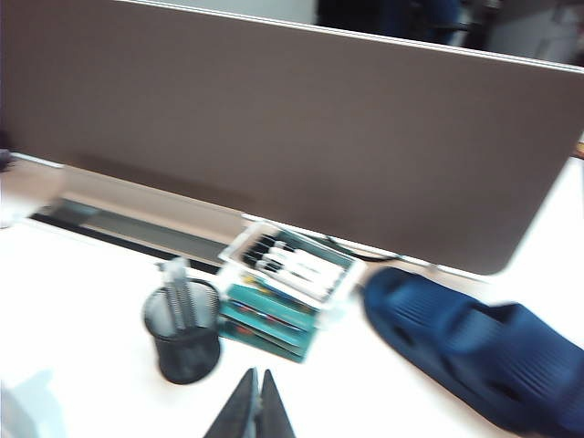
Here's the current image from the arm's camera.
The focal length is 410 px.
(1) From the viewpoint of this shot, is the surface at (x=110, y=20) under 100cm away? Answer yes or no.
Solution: yes
